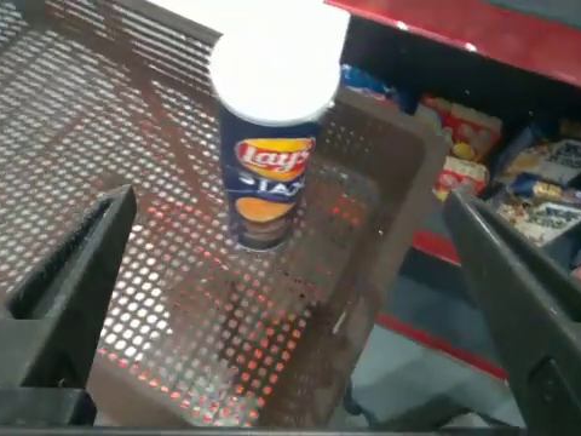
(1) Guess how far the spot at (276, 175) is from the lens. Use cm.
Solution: 27.8 cm
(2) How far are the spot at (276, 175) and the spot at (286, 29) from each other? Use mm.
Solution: 92 mm
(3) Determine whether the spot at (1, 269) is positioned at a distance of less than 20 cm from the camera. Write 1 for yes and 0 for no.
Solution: 0
